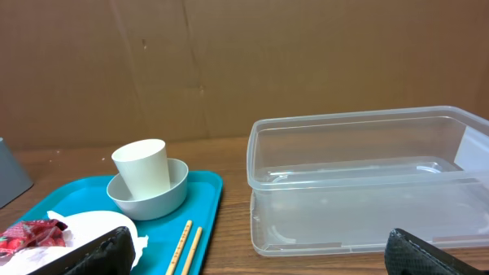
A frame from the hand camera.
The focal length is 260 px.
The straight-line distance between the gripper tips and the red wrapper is 14.7 inches.
